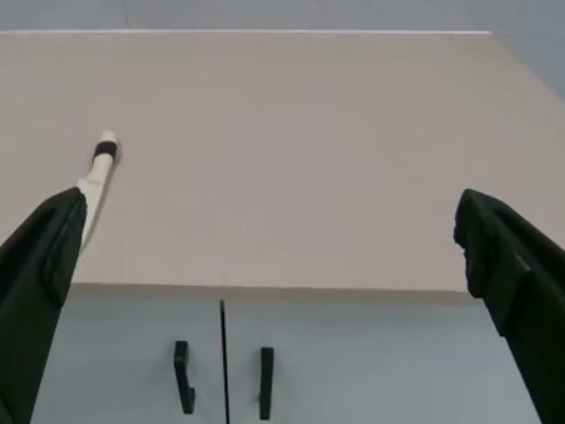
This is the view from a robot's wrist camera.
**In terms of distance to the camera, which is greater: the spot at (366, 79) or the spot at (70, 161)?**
The spot at (366, 79)

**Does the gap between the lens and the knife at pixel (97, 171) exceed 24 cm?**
Yes

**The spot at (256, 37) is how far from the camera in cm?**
77.9 cm

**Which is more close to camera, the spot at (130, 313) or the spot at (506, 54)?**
The spot at (130, 313)

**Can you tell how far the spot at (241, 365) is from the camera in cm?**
45.2 cm

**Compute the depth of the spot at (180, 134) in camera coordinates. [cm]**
55.5 cm

